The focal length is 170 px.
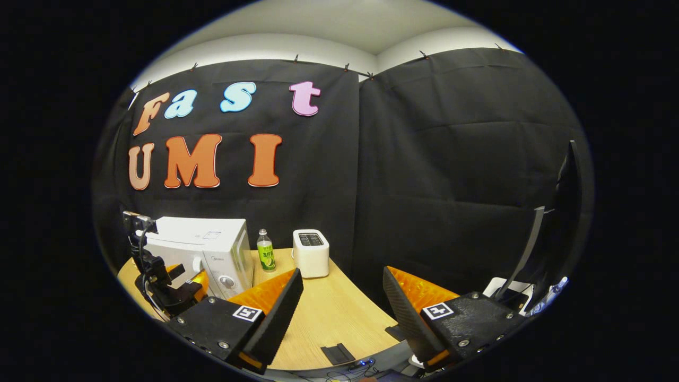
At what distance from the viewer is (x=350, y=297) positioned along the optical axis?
0.493 metres

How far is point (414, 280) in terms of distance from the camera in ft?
0.375

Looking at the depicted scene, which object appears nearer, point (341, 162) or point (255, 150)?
point (255, 150)

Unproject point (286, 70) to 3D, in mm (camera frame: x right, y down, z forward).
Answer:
(-347, -892, 753)

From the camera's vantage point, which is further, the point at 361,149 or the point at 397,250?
the point at 361,149

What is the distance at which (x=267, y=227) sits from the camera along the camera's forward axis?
0.872 meters

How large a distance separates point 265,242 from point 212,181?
1.577 ft

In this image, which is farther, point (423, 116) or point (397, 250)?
point (397, 250)

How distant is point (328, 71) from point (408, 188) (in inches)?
40.87

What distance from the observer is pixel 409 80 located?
730 mm

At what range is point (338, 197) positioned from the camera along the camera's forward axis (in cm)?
105.6

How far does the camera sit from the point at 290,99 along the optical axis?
82.1 cm

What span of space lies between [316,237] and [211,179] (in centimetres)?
63.6

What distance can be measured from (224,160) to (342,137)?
71.6 centimetres

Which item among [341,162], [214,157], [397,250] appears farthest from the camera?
[341,162]

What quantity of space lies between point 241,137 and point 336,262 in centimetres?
108.4

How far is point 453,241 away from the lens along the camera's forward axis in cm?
60.7

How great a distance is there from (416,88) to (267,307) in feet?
3.589

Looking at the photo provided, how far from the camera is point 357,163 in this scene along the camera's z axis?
1.089 m

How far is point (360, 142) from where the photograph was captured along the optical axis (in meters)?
1.095

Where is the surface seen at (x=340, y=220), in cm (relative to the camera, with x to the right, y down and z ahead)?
(-0.5, 19.0, 108.8)

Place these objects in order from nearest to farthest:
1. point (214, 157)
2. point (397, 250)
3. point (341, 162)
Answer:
point (214, 157) < point (397, 250) < point (341, 162)

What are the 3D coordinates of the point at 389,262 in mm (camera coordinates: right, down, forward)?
(277, 448, 889)
